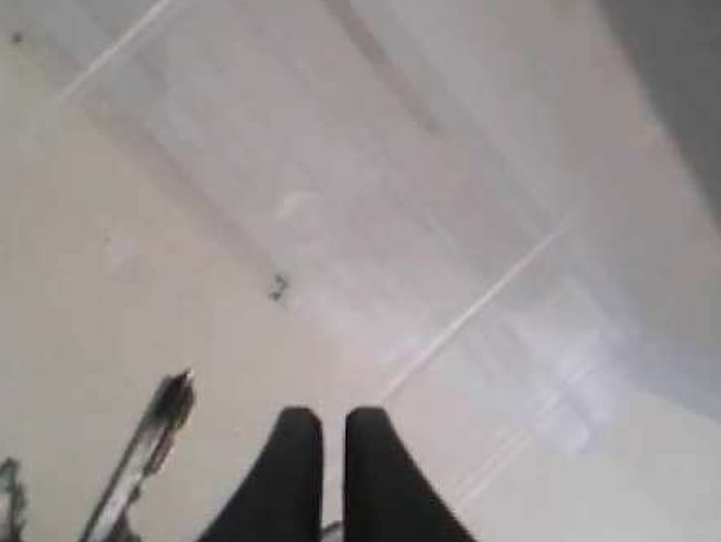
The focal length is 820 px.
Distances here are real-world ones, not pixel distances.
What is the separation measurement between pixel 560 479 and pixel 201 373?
177 millimetres

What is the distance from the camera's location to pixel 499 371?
33.5 cm

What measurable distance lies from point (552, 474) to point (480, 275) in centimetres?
10.2

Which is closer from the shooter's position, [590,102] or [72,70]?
[72,70]

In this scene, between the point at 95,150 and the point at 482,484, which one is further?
the point at 482,484

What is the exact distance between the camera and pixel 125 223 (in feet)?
0.816

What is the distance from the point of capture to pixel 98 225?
0.803 ft

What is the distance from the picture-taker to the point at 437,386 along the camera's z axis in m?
0.321

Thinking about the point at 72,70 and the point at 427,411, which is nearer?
the point at 72,70

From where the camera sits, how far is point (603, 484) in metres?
0.378

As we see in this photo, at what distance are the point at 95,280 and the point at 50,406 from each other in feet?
0.133

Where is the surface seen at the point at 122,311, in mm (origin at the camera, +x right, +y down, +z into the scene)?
(-74, 13, 254)

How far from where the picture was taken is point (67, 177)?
23.8 centimetres

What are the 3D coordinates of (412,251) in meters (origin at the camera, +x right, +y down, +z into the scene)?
(0.019, -0.007, 0.303)

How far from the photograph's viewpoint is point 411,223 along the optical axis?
30.0 cm

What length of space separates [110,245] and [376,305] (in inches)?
3.88

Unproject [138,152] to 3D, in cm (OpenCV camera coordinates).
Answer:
(-6.7, -3.6, 24.6)

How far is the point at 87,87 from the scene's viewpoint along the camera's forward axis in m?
0.235

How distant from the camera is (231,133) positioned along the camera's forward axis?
25.9 centimetres

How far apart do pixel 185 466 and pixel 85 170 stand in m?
0.104

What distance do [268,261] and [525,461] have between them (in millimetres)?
152
